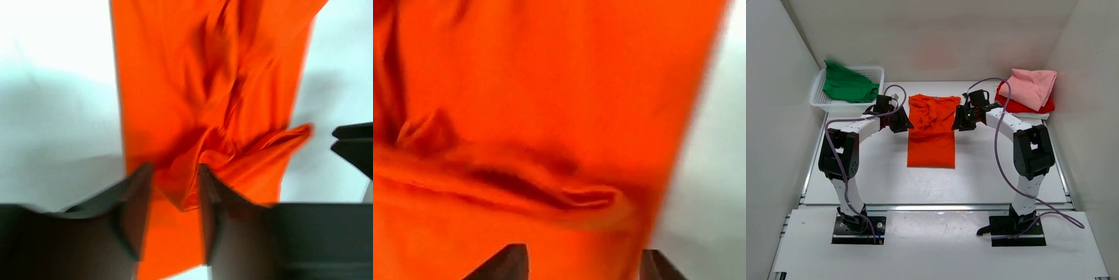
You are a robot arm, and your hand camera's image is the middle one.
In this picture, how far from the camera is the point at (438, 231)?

26.5 cm

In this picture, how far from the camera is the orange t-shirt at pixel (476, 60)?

23.1 cm

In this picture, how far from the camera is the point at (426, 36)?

24.3 cm

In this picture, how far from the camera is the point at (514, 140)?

22.9 cm

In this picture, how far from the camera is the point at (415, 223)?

27.3 cm

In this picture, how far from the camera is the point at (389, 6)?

25.3 cm

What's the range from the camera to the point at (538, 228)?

22.5 cm

